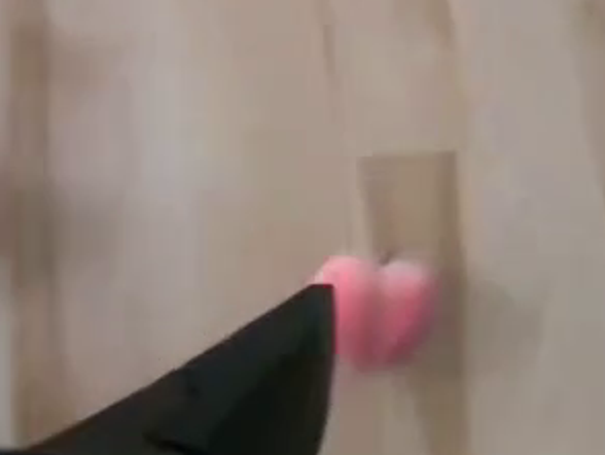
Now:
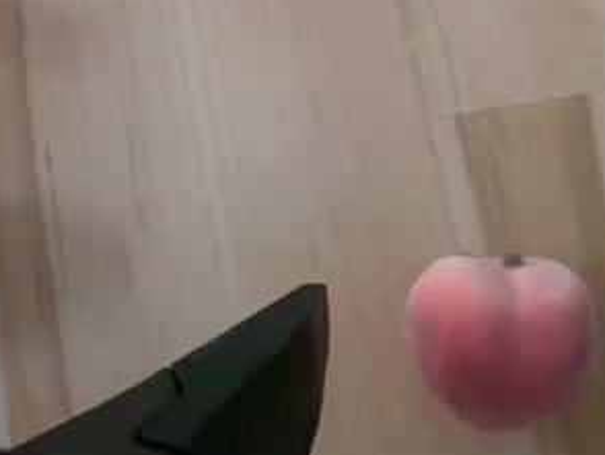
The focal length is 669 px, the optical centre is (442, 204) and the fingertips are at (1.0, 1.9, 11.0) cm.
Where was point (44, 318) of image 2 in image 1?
[46, 274]
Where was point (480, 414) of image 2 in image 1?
[357, 356]
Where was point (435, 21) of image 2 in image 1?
[352, 88]
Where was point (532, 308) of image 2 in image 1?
[403, 291]
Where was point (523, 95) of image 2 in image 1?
[410, 147]
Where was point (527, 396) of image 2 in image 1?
[392, 350]
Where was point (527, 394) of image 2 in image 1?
[392, 349]
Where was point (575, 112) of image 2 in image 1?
[445, 162]
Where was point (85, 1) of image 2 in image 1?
[96, 41]
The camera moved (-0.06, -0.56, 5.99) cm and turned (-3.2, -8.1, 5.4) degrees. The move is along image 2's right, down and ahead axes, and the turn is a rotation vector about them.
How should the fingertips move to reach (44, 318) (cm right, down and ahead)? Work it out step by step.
In image 1: (46, 274)
Lens distortion: small
With the camera's turn undone = (46, 274) rotated by (3.2, 8.1, -5.4) degrees = (172, 263)
Disparity in x = 172 − 44 = 128 px
Pixels from centre = 172 − 442 = -270 px
Depth = (focal length × move right − pixels from centre × move ahead) / disparity = (669 × (-0.06) − (-270) × 5.99) / 128 = (-40.14 − (-1617.3)) / 128 = 1577.16 / 128 = 12.3 cm
Right of the camera = (x − centre x) × depth / focal length = (44 − 442) × 12.3 / 669 = -7.3 cm
Down from the camera = (y − centre y) × depth / focal length = (318 − 204) × 12.3 / 669 = 2.1 cm
Offset = (right, down, depth) − fingertips = (-7.3, 2.1, 12.3) − (1.0, 1.9, 11.0) = (-8.3, 0.2, 1.3) cm
Between the fingers? no
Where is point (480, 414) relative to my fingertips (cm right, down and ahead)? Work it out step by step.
In image 1: (357, 356)
Lens distortion: small
With the camera's turn undone = (357, 356) rotated by (3.2, 8.1, -5.4) degrees = (465, 319)
Disparity in y = 319 − 414 = -95 px
Pixels from centre = 319 − 204 = 115 px
Depth = (focal length × move down − pixels from centre × move ahead) / disparity = (669 × (-0.56) − 115 × 5.99) / (-95) = (-374.64 − 688.85) / (-95) = -1063.49 / (-95) = 11.2 cm
Right of the camera = (x − centre x) × depth / focal length = (480 − 442) × 11.2 / 669 = 0.6 cm
Down from the camera = (y − centre y) × depth / focal length = (414 − 204) × 11.2 / 669 = 3.5 cm
Offset = (right, down, depth) − fingertips = (0.6, 3.5, 11.2) − (1.0, 1.9, 11.0) = (-0.4, 1.6, 0.2) cm
Between the fingers? maybe
